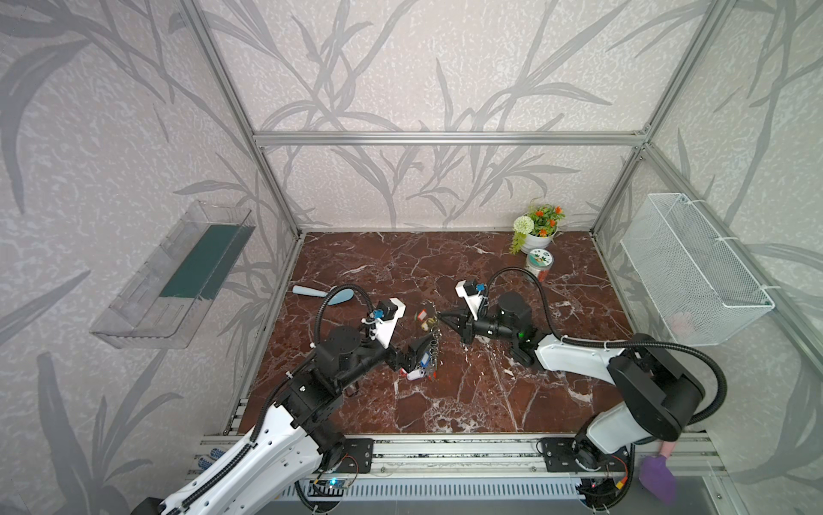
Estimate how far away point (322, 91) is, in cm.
88.3
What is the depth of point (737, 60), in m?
0.711
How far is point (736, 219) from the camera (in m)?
0.712
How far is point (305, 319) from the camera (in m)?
0.989
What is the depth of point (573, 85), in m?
0.881
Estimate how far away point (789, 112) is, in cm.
60.9
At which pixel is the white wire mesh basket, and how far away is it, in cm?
(697, 300), 78.9 cm
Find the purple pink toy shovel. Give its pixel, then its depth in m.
(654, 475), 0.718 m
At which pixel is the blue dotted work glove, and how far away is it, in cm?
(215, 454), 75.4 cm
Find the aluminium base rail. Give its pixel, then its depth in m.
(416, 467), 0.741 m
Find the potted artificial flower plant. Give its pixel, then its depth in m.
(536, 228), 1.066 m
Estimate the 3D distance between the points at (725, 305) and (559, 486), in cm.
51.8
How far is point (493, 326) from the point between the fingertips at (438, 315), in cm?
14.5
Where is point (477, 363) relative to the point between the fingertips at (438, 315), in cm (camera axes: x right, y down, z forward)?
11.4, 15.6, 10.1
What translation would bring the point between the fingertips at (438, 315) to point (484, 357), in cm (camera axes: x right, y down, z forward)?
13.5, 14.2, 11.0
